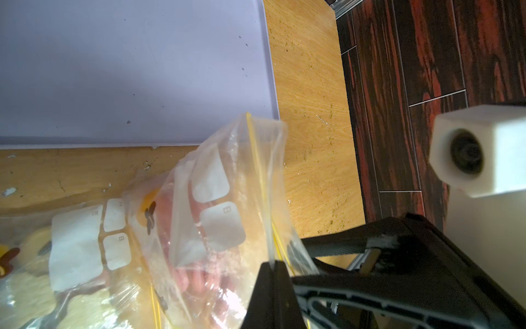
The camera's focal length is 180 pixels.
The approach depth from the fingertips to the ziploc bag @ column 75, row 277 is about 2.5 cm.
To point right at the ziploc bag @ column 75, row 277, the image-frame shift for the gripper is down.
Relative to the end effector, the ziploc bag @ column 75, row 277 falls on the left.
